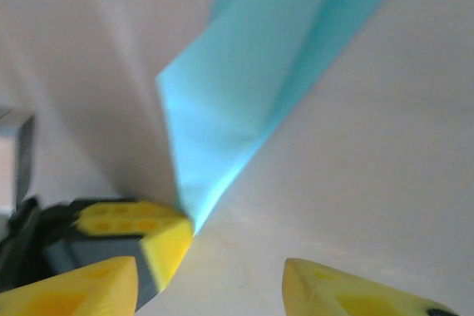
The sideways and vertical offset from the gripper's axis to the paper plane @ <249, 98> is 1.9 cm to the right and 2.6 cm up.
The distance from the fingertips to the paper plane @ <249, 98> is 8.9 cm.
